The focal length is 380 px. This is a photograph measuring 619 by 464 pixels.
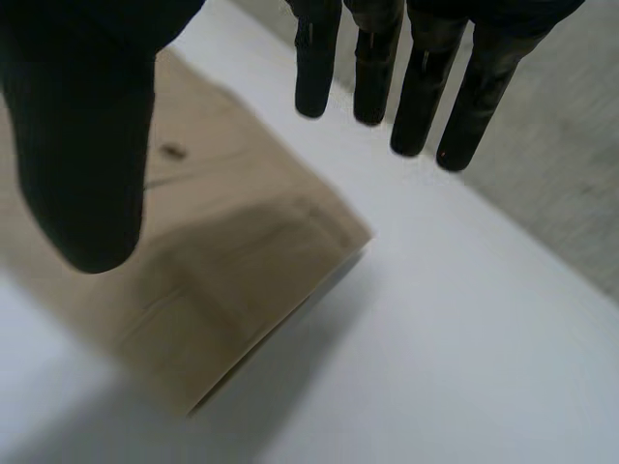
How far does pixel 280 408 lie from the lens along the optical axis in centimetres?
19.2

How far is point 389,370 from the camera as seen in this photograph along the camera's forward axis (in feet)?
0.809

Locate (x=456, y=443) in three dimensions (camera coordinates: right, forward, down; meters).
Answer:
(0.093, 0.232, 0.132)

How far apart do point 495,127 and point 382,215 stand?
0.329 m

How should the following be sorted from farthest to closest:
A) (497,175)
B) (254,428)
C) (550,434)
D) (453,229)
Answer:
1. (497,175)
2. (453,229)
3. (550,434)
4. (254,428)

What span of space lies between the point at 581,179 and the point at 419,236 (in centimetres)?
33.9

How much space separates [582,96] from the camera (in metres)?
0.538

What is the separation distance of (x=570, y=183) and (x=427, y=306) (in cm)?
41.9

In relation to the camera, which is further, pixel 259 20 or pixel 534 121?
pixel 259 20

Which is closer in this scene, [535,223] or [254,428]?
[254,428]

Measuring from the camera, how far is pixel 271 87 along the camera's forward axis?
1.760 feet

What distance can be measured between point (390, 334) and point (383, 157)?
32.1cm

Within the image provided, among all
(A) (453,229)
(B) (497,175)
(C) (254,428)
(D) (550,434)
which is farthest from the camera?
(B) (497,175)

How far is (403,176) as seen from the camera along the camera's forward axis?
52.3cm

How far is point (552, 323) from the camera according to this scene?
0.416 m

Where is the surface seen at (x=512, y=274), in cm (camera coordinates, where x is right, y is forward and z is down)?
(25.1, 46.1, 5.5)

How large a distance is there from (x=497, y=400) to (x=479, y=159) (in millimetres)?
454

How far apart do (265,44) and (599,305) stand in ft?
2.207

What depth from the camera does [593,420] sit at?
0.320 m

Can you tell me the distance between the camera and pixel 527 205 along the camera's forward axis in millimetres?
616

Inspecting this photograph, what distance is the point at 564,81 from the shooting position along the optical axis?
543 mm

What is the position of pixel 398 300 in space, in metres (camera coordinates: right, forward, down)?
(0.075, 0.309, 0.058)

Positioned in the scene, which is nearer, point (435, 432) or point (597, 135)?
point (435, 432)
